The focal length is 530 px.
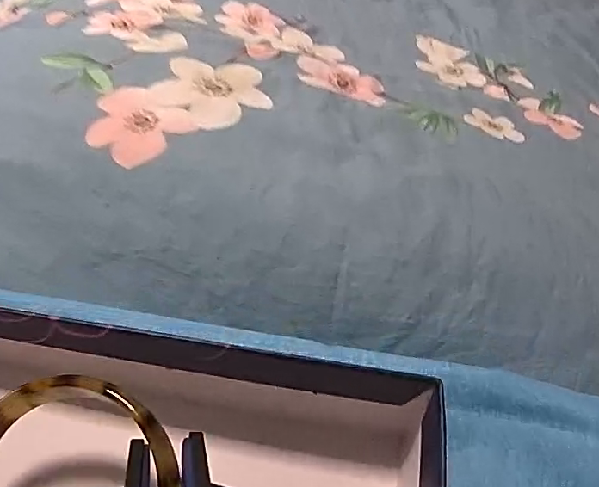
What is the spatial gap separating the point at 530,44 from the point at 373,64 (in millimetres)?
308

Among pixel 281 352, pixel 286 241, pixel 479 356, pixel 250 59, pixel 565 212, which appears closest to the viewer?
pixel 281 352

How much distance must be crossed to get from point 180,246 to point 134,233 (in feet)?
0.10

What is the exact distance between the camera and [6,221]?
31.8cm

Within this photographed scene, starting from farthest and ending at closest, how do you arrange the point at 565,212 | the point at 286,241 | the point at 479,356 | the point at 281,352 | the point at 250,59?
the point at 250,59
the point at 565,212
the point at 286,241
the point at 479,356
the point at 281,352

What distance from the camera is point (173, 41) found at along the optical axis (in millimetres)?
459

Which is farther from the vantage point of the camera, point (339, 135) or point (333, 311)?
point (339, 135)

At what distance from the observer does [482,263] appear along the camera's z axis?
31.2 cm

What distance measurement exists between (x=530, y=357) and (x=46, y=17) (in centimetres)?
54.2

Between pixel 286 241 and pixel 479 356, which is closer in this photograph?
pixel 479 356

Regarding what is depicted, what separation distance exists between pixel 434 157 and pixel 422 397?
11.11 inches

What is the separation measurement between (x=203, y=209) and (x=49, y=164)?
11.8cm

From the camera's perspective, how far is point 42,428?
0.14 metres

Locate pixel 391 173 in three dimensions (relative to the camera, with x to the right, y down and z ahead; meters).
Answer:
(0.064, -0.049, 0.360)

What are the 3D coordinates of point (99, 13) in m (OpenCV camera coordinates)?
(-0.192, -0.249, 0.490)

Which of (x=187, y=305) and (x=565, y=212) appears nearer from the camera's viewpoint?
(x=187, y=305)

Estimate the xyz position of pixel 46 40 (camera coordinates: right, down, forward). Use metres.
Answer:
(-0.227, -0.204, 0.439)

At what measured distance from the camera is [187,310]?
303mm

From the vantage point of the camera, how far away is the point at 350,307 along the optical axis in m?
0.30

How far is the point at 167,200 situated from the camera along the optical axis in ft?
1.07

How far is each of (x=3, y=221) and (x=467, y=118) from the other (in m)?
0.40

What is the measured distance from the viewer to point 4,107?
1.207ft

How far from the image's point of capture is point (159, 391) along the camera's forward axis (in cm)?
14.7
